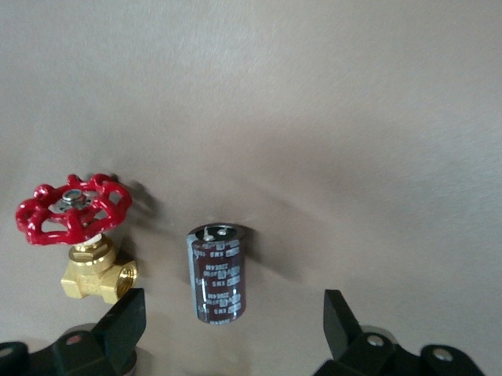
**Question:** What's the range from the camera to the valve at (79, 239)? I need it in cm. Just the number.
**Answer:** 13.7

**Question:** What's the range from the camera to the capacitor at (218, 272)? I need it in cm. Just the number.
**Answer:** 15.1

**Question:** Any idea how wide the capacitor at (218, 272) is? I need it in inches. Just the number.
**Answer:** 1.1

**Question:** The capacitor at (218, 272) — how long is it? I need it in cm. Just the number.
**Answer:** 5.2

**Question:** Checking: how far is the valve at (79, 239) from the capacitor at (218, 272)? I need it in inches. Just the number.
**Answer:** 2.6

